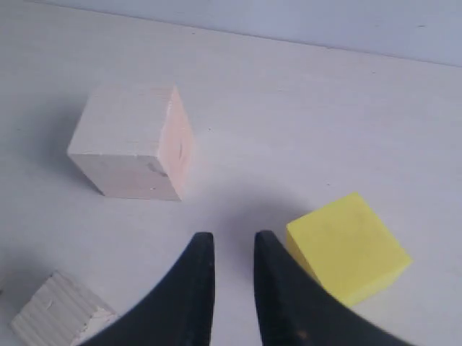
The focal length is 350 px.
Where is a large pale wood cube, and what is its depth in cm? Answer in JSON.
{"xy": [131, 144], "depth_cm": 29.4}
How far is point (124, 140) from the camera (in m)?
0.30
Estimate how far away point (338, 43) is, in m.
0.45
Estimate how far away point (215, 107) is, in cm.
41.7
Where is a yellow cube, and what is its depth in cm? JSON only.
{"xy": [341, 241], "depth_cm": 24.8}
